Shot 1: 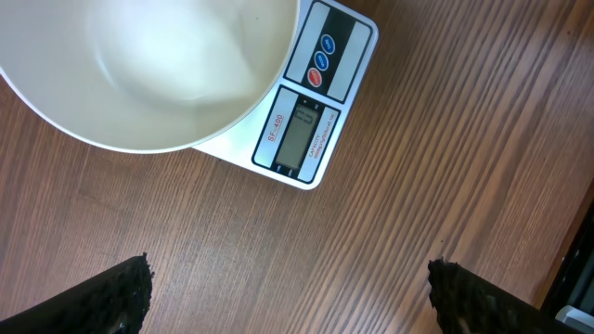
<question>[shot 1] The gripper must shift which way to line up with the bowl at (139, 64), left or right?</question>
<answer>left</answer>
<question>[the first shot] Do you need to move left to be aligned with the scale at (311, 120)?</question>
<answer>no</answer>
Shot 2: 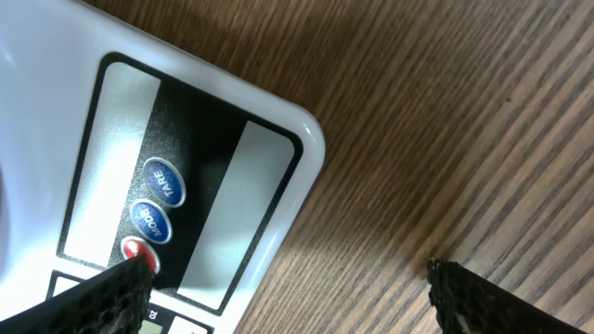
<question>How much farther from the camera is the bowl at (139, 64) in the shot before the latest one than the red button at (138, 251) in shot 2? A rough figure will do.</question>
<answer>137 millimetres</answer>
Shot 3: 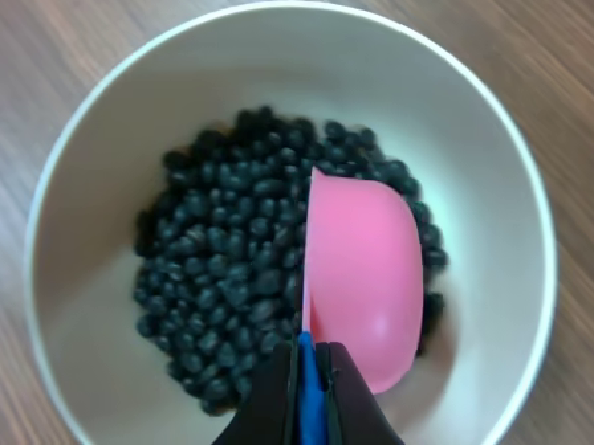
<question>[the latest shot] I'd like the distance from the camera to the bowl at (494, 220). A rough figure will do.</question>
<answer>approximately 145 millimetres</answer>
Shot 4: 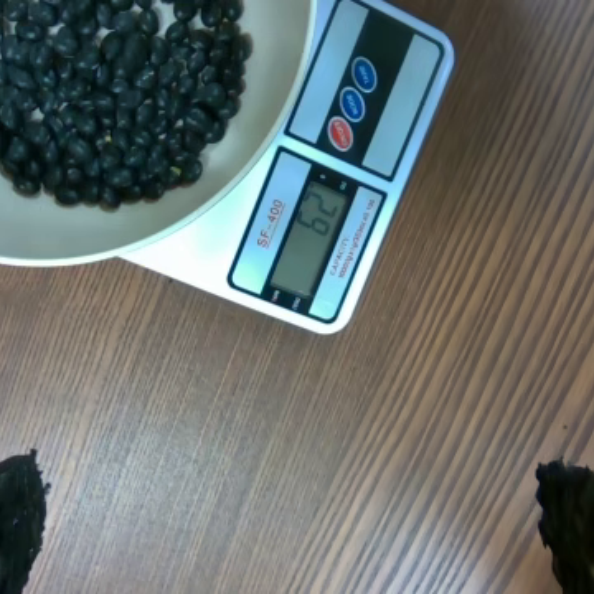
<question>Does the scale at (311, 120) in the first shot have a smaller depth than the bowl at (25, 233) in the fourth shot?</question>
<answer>no</answer>
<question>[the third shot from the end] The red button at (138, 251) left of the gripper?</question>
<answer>yes</answer>
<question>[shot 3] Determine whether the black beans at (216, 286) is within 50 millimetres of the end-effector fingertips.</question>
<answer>no</answer>
